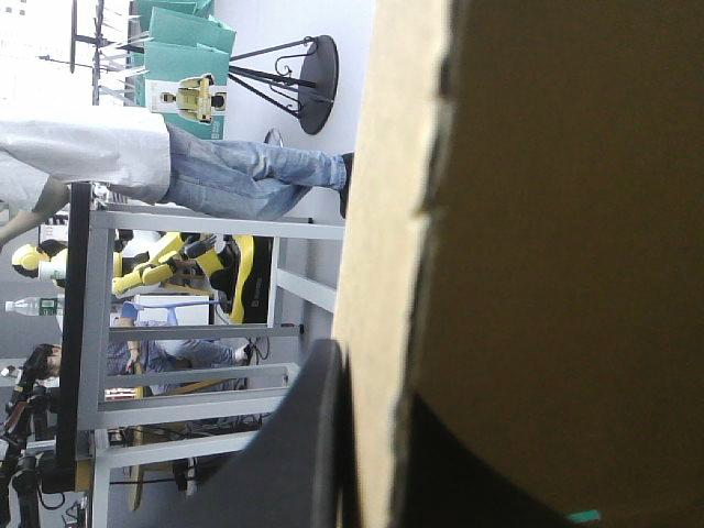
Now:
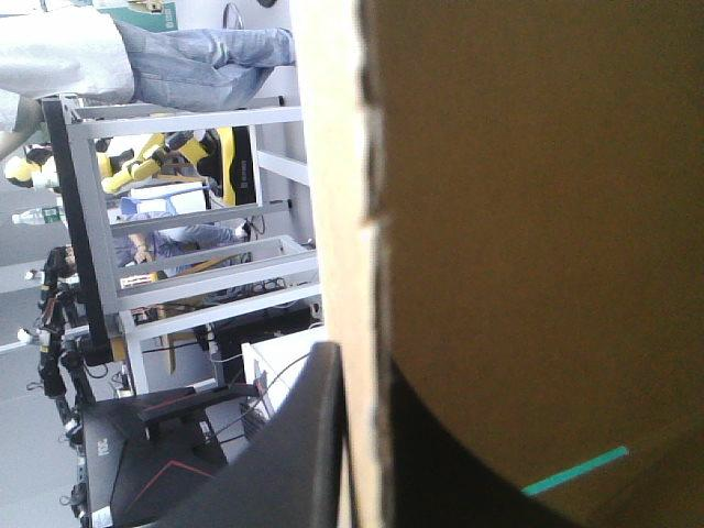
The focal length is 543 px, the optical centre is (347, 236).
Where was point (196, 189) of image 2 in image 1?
[202, 303]
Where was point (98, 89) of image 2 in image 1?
[132, 182]
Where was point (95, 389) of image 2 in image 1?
[43, 522]
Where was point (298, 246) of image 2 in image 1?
hidden
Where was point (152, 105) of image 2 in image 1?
[183, 208]
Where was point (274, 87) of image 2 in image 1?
[306, 209]
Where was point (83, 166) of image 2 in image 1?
[96, 255]
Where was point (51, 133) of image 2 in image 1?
[72, 218]
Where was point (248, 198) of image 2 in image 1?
[257, 318]
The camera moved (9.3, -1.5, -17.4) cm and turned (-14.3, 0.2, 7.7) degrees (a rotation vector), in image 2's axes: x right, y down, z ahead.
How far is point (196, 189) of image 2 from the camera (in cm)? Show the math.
Same point in image 1: (202, 303)
Lens distortion: small
Corrected for the turn = (202, 303) rotated by (14.3, -0.2, -7.7) degrees = (202, 186)
Shift in x = 202 − 196 = 6 px, too small to triangulate
Depth by eye ≈ 373.5 cm
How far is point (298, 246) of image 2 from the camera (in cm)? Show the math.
Same point in image 1: hidden, so can't triangulate
Depth by eye ≈ 288.6 cm
